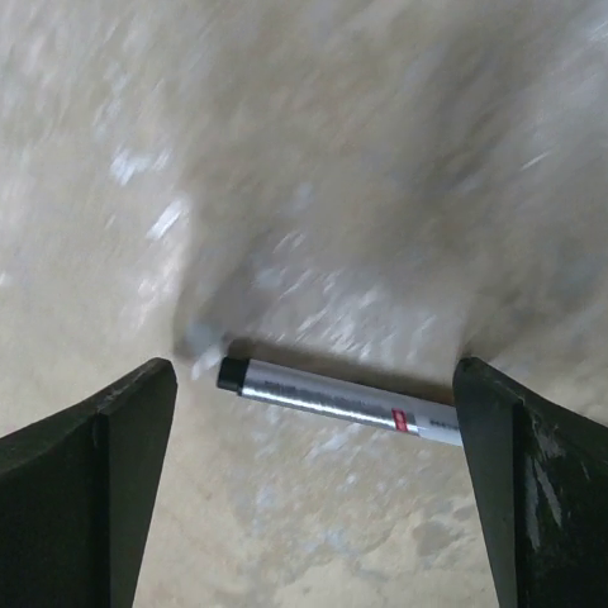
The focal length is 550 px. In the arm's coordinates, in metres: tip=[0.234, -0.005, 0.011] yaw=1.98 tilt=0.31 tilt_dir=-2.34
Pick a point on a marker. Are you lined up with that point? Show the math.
Marker: at (285, 386)
Where the gripper would land: (317, 393)
Gap right in the image ~ -0.008 m
Gap up in the image ~ 0.001 m
Image right, in the arm's axes = (cos(yaw), sin(yaw)) = (cos(1.98), sin(1.98)) = (-0.398, 0.917)
Image up, in the arm's axes = (-sin(yaw), cos(yaw)) = (-0.917, -0.398)
Move = gap right * image right + gap up * image up = -0.008 * (-0.398, 0.917) + 0.001 * (-0.917, -0.398) = (0.002, -0.008) m
Goal = tip + move = (0.234, -0.005) + (0.002, -0.008) = (0.236, -0.013) m
Length of the move = sqrt(0.002**2 + (-0.008)**2) = 0.008 m
Lined up (within 0.02 m)? 0.008 < 0.02, so yes
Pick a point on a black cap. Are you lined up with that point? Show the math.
Black cap: at (233, 366)
Where the gripper would land: (317, 393)
Gap right in the image ~ -0.024 m
Gap up in the image ~ 0.006 m
Image right, in the arm's axes = (cos(yaw), sin(yaw)) = (cos(1.98), sin(1.98)) = (-0.398, 0.917)
Image up, in the arm's axes = (-sin(yaw), cos(yaw)) = (-0.917, -0.398)
Move = gap right * image right + gap up * image up = -0.024 * (-0.398, 0.917) + 0.006 * (-0.917, -0.398) = (0.004, -0.024) m
Goal = tip + move = (0.234, -0.005) + (0.004, -0.024) = (0.238, -0.029) m
Length of the move = sqrt(0.004**2 + (-0.024)**2) = 0.024 m
Lined up (within 0.02 m)? 0.024 >= 0.02, so no
